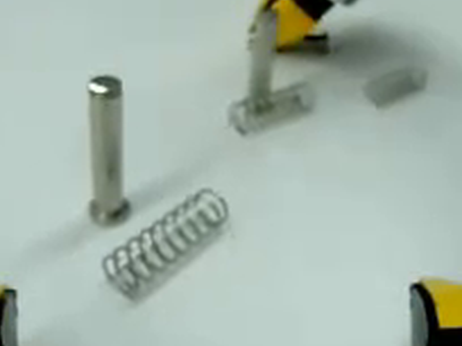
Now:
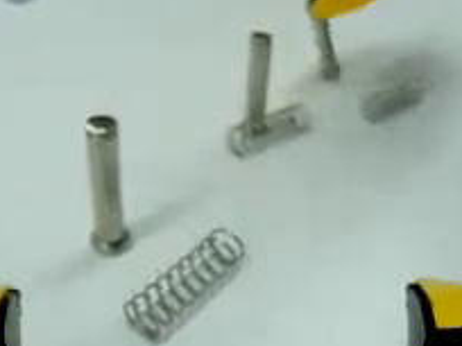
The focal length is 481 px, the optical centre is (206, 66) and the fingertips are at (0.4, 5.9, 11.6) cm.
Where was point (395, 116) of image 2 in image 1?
[399, 101]
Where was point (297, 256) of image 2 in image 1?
[296, 233]
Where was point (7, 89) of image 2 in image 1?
[7, 61]
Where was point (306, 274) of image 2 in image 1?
[306, 250]
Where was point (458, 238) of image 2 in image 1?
[460, 223]
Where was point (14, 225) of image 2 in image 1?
[10, 193]
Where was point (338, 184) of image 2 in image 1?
[340, 165]
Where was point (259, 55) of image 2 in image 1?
[264, 35]
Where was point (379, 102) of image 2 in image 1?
[383, 87]
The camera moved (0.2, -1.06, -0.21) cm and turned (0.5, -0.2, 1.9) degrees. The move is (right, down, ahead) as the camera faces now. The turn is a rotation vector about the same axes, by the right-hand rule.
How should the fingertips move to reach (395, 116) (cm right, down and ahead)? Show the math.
In image 1: (399, 101)
Lens distortion: large, but it has little effect on this depth
Without the rotation = (399, 101) rotated by (-0.5, 0.2, -1.9) degrees = (402, 99)
Parallax in y = 99 - 116 = -17 px
Pixels from centre = 99 - 66 = 33 px
Depth = (focal length * move down - pixels from centre * move ahead) / parallax = (481 * (-1.06) - 33 * (-0.21)) / (-17) = (-509.86 - (-6.93)) / (-17) = -502.93 / (-17) = 29.6 cm
Right of the camera: about 12.4 cm
Down from the camera: about 3.3 cm
Offset = (right, down, depth) - fingertips = (12.4, 3.3, 29.6) - (0.4, 5.9, 11.6) = (12.0, -2.6, 18.0) cm
Between the fingers? no
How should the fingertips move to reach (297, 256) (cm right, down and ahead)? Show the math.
In image 1: (296, 233)
Lens distortion: too large to triangulate
Estimated depth: about 18.4 cm
Right of the camera: about 3.7 cm
Down from the camera: about 7.8 cm
Offset = (right, down, depth) - fingertips = (3.7, 7.8, 18.4) - (0.4, 5.9, 11.6) = (3.3, 1.9, 6.8) cm
Between the fingers? no
